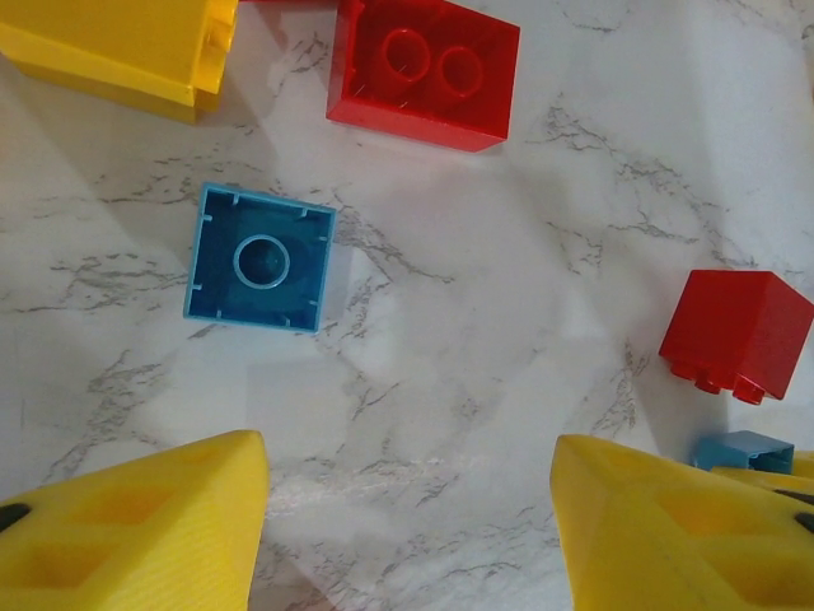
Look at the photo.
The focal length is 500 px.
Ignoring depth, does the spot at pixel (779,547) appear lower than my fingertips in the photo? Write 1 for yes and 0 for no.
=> 1
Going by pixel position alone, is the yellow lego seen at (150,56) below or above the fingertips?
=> Above
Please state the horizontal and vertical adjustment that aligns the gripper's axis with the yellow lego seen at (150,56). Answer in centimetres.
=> Left by 5.2 centimetres / up by 6.7 centimetres
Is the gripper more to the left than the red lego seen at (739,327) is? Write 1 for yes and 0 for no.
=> 1
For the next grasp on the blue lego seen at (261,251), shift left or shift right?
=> Left
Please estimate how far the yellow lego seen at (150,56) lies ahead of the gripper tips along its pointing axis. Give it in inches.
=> 1.6 inches
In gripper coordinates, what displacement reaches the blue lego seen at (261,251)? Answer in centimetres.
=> Left by 3.7 centimetres / up by 2.4 centimetres / forward by 4.4 centimetres
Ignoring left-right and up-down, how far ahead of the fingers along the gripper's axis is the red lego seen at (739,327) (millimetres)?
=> 82 millimetres
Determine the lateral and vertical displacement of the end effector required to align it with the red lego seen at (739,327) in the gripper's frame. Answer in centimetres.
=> Right by 11.6 centimetres / down by 2.1 centimetres
